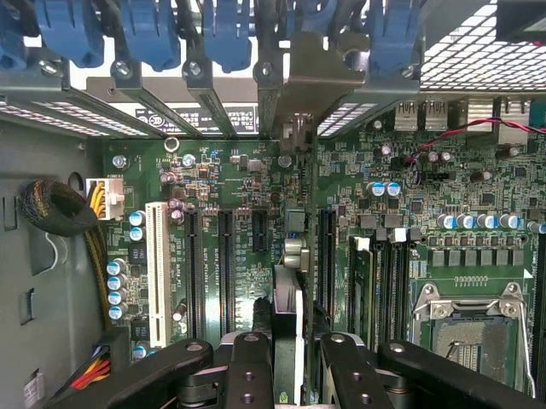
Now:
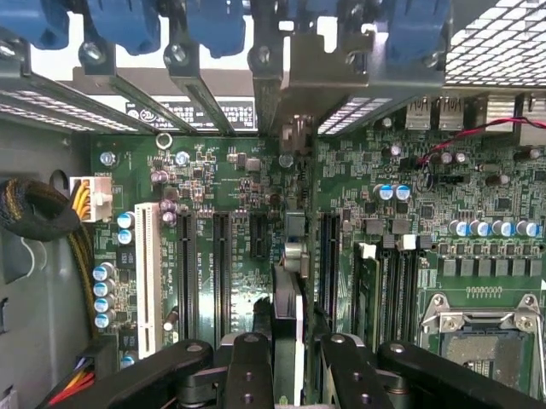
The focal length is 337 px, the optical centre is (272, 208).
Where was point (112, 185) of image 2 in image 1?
[123, 186]
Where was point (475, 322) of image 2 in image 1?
[463, 309]
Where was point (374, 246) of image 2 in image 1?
[367, 239]
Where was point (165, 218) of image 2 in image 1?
[173, 216]
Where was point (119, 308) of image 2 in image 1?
[130, 300]
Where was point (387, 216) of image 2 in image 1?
[380, 211]
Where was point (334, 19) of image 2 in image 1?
[325, 38]
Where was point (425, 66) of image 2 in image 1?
[402, 77]
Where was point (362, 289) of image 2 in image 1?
[357, 279]
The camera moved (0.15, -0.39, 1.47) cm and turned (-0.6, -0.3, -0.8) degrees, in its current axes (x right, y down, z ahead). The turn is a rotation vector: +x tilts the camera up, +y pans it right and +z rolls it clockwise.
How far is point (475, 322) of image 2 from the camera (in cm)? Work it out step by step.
Same point in image 1: (463, 309)
Lens distortion: small
Without the rotation = (463, 309) rotated by (0.6, 0.3, 0.8) degrees = (463, 308)
Parallax in y = 308 - 322 = -14 px
Pixels from centre = 308 - 208 = 100 px
Depth = (focal length * move down - pixels from centre * move ahead) / parallax = (337 * (-0.39) - 100 * 1.47) / (-14) = (-131.43 - 147) / (-14) = -278.43 / (-14) = 19.9 cm
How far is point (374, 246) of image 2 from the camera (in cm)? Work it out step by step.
Same point in image 1: (367, 239)
Lens distortion: small
Without the rotation = (367, 239) rotated by (0.6, 0.3, 0.8) degrees = (368, 237)
Parallax in y = 237 - 246 = -9 px, too small to triangulate
Depth by eye: about 17.8 cm
